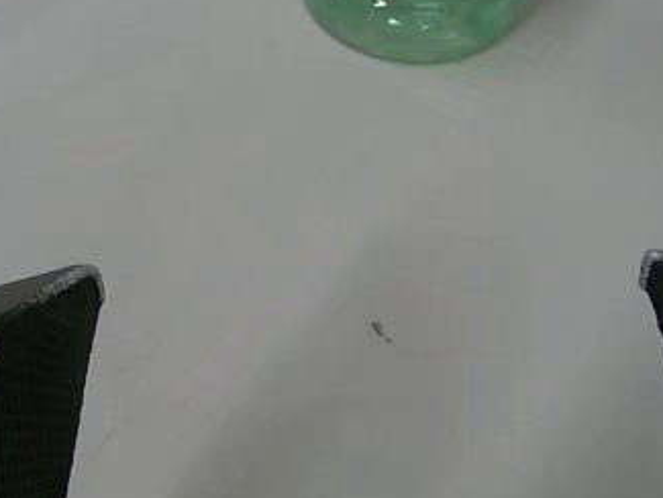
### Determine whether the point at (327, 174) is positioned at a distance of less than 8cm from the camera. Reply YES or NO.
NO

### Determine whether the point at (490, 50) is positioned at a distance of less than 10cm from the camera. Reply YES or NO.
NO

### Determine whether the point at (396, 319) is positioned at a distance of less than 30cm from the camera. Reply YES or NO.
YES

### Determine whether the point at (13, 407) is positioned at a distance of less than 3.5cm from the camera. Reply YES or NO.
NO

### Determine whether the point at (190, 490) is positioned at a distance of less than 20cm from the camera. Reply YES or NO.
YES

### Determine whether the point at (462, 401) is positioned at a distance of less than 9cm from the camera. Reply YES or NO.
NO

